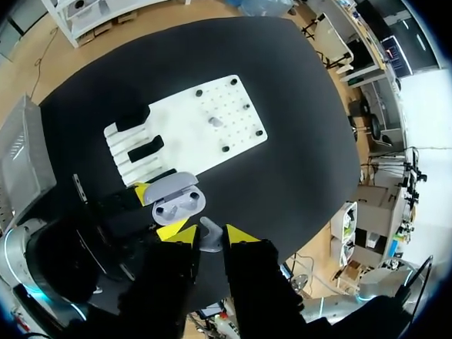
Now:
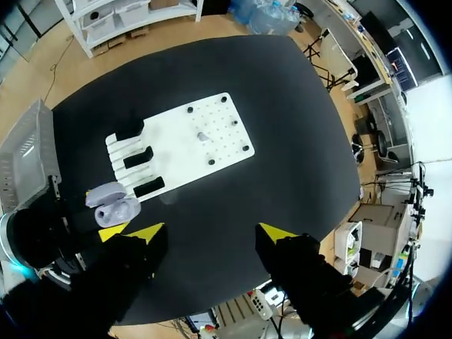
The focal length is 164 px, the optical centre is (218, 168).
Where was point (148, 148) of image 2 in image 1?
[158, 137]
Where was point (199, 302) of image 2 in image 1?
[219, 294]
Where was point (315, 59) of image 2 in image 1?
[311, 42]
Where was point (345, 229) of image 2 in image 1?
[341, 209]
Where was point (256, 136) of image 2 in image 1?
[268, 121]
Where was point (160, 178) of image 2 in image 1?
[173, 170]
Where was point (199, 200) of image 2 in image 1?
[214, 190]
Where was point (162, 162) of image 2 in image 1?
[172, 151]
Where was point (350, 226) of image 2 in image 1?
[346, 206]
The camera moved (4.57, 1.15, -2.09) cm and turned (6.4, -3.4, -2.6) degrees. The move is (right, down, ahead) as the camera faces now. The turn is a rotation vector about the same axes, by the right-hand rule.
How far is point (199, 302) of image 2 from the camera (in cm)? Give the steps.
In image 1: (219, 294)
Lens distortion: too large to triangulate
Estimated depth: about 30.5 cm
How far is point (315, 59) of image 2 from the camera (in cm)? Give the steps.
In image 1: (311, 42)
Lens distortion: too large to triangulate
Estimated depth: about 135.1 cm
